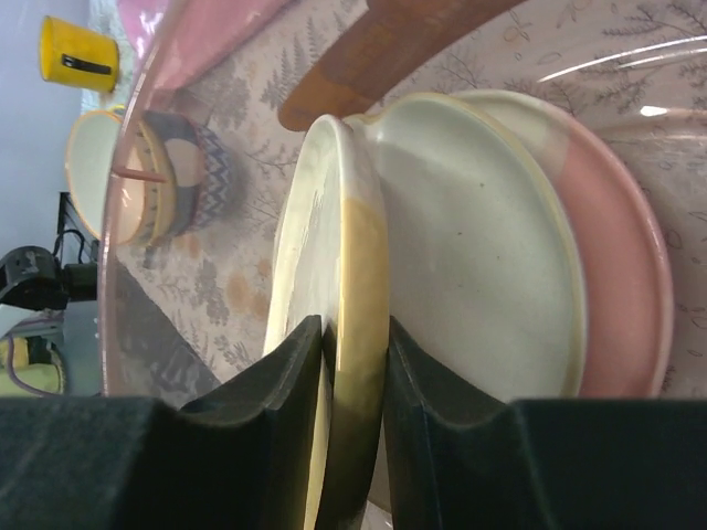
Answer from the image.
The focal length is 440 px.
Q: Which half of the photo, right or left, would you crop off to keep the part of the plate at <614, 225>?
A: Left.
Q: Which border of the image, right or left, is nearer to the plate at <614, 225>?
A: Right.
